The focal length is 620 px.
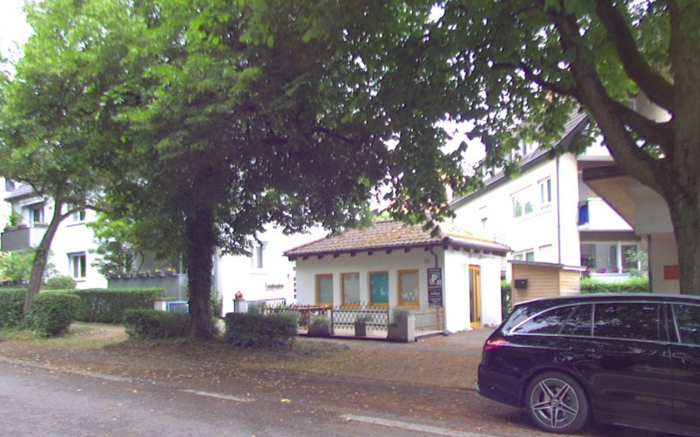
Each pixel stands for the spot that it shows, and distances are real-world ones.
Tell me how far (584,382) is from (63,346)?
1518 cm

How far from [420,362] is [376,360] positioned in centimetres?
93

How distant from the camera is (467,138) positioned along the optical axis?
946cm

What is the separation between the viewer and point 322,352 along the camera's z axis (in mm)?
13556

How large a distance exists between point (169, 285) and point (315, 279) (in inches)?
242

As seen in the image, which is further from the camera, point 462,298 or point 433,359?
point 462,298

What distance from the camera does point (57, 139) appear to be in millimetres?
11813

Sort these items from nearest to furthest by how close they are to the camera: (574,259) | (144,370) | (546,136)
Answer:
(144,370) → (546,136) → (574,259)

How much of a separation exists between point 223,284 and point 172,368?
509 inches

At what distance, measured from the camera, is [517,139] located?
15193 mm

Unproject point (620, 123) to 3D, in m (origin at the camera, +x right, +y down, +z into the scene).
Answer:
(3.83, -1.29, 9.05)

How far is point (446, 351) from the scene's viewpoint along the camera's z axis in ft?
47.8

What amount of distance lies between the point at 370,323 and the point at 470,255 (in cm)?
480

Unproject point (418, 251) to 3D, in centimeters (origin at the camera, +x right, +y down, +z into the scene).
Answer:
(217, 103, 1963)

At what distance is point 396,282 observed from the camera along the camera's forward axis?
65.7 ft

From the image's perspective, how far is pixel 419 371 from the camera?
442 inches

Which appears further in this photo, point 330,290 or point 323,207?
point 330,290

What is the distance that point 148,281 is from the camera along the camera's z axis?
2467 cm

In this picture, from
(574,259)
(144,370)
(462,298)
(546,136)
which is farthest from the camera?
(574,259)

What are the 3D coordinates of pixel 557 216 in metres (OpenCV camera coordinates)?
(8.24, -0.04, 24.92)

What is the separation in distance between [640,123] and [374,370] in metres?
5.99

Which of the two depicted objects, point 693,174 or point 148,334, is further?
point 148,334

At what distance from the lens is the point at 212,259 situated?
1484cm
